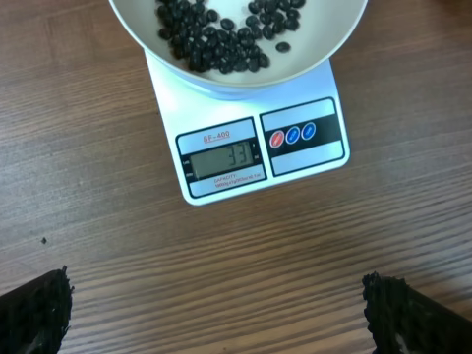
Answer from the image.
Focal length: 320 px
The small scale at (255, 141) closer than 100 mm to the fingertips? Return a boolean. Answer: false
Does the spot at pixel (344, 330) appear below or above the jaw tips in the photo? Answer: below
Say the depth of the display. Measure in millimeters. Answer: 270
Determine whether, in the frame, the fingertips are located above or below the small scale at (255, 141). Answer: below
